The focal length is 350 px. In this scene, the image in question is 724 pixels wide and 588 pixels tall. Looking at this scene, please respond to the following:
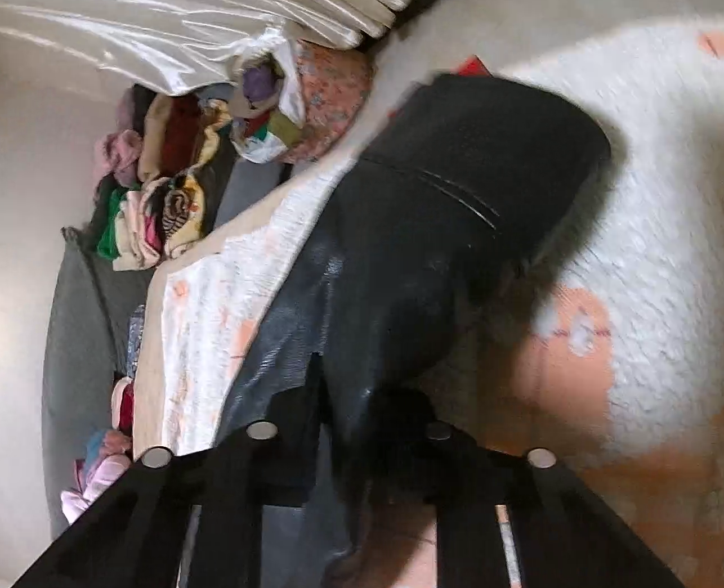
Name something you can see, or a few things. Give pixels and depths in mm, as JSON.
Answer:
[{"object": "sleeve", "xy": [440, 224], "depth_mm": 82}]

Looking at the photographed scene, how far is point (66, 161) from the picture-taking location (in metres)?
1.505

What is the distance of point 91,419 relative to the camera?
1468 millimetres

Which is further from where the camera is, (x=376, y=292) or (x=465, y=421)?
(x=465, y=421)

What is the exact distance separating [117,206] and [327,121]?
1.029 metres

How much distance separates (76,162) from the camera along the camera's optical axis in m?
1.546

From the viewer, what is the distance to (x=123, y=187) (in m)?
1.286

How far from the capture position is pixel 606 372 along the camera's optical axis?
79 millimetres

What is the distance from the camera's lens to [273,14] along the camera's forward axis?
989mm

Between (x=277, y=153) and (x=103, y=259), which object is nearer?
(x=277, y=153)

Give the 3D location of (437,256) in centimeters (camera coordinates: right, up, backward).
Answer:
(1.8, 0.9, -8.1)

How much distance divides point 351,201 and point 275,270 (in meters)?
0.128

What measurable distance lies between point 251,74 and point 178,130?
0.503m

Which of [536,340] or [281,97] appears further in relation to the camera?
[281,97]

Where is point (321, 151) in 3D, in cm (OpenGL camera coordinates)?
(-15.7, 56.7, -128.7)

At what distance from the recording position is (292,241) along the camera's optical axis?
0.694ft

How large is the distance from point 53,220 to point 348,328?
7.901 feet

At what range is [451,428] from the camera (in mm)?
81
